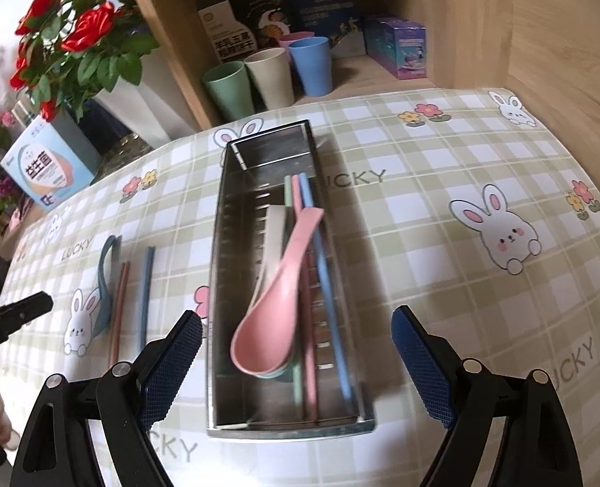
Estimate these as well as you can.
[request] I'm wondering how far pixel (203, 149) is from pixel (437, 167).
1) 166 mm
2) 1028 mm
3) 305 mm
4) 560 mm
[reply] 3) 305 mm
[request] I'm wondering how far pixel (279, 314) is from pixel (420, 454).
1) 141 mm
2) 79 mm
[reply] 1) 141 mm
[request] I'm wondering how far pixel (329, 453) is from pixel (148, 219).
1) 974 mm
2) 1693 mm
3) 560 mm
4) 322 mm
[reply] 4) 322 mm
